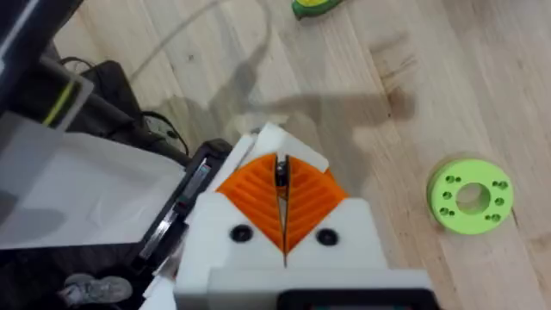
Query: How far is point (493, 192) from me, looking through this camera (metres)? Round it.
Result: 0.36
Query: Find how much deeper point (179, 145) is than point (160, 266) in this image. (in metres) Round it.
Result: 0.19
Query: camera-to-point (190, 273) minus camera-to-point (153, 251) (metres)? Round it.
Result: -0.10
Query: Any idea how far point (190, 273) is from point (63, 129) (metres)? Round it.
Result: 0.08
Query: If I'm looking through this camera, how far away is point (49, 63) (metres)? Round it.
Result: 0.11
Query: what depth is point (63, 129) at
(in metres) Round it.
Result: 0.13
